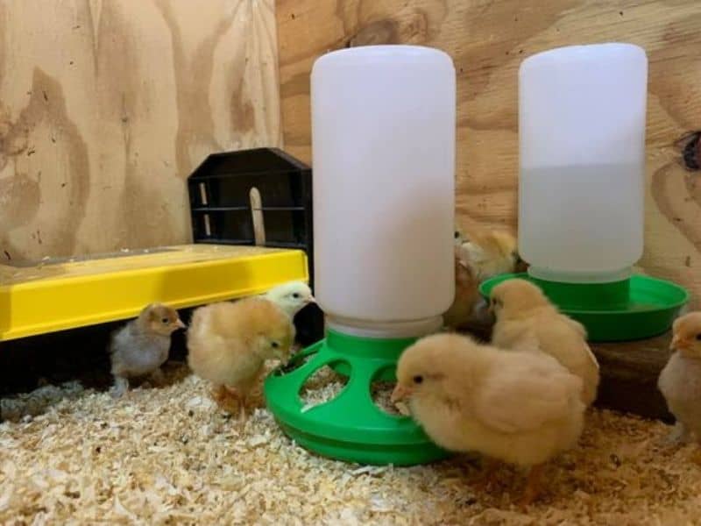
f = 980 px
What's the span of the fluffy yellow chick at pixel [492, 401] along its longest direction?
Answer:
103mm
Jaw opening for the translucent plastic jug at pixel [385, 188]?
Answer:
83mm
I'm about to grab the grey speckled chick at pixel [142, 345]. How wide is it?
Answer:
40mm
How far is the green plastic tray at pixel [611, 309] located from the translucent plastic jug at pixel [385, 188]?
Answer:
193mm
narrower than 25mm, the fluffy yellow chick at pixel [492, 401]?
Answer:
nope
